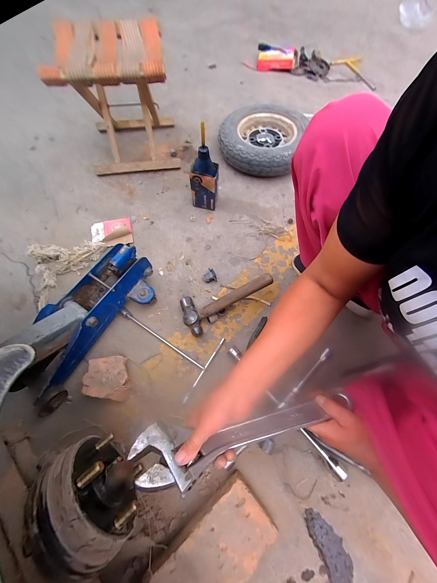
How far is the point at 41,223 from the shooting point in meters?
0.69

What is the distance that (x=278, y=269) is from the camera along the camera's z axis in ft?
2.10

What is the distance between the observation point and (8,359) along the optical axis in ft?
0.78

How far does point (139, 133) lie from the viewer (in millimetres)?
845

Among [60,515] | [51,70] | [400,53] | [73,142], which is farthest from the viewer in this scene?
[400,53]

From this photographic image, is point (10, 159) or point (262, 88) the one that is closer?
point (10, 159)

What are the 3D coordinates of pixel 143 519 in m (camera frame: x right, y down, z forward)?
(-0.148, 0.452, 0.424)

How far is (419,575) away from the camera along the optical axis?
16.05 inches

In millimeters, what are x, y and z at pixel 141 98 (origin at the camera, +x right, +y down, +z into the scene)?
(-232, -583, 643)

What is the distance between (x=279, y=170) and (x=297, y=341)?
0.62 metres

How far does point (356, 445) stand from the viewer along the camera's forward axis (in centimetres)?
32.4

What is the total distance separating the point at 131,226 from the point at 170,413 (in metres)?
0.55

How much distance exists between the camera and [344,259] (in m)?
0.26

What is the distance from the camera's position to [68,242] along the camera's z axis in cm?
65.4

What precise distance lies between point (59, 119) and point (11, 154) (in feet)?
0.81

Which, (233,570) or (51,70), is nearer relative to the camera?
(233,570)

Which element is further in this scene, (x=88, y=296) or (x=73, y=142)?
(x=73, y=142)

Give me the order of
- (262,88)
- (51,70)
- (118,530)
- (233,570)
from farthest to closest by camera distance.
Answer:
(262,88), (51,70), (233,570), (118,530)

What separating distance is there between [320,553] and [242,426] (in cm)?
34.9

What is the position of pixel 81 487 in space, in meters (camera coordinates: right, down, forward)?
(-0.166, 0.237, 0.258)

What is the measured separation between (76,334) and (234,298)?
0.36 metres

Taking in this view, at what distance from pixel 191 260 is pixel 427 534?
0.62 metres

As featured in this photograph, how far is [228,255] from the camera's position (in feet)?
2.15
